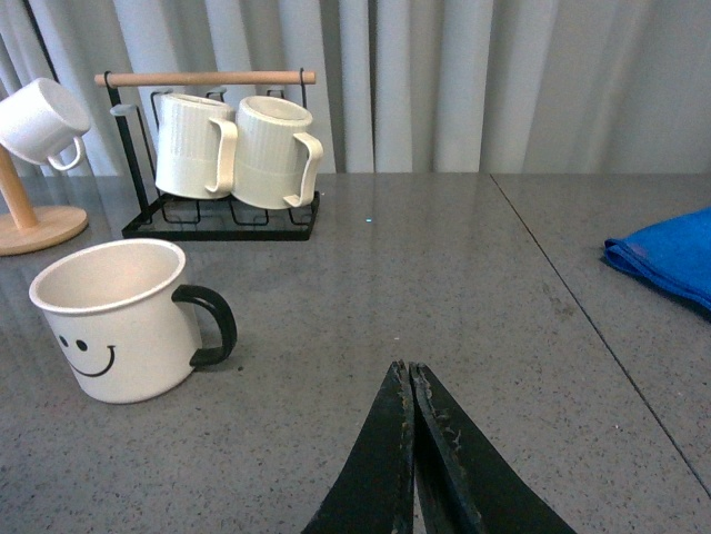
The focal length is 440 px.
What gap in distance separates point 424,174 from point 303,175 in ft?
1.073

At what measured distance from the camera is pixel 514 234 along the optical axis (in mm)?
525

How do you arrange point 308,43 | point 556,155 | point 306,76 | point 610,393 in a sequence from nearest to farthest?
point 610,393 < point 306,76 < point 308,43 < point 556,155

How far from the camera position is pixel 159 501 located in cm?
24.8

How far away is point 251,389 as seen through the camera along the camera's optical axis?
0.319m

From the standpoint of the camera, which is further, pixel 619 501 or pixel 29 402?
pixel 29 402

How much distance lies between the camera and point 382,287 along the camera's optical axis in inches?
17.00

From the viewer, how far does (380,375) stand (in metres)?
0.330

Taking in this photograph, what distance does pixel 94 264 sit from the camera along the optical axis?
1.064 feet

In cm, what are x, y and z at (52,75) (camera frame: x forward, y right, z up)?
(68.1, -47.2, 30.7)

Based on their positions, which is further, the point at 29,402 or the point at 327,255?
the point at 327,255

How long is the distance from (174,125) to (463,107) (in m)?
0.433

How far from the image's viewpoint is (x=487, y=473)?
65 millimetres

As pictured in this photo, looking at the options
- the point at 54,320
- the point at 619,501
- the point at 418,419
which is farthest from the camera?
the point at 54,320

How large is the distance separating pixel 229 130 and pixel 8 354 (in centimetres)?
27.3

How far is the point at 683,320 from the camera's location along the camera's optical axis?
379mm

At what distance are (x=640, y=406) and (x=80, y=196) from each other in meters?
0.738

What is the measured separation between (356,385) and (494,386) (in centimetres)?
10.0

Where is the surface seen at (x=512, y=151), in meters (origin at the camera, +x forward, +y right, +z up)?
(0.719, 0.255, 0.197)

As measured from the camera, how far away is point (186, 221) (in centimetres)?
54.7

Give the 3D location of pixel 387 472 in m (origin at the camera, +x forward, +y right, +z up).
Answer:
(0.065, 0.005, -0.029)

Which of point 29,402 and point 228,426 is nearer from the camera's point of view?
point 228,426

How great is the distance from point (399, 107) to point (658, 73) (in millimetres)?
396
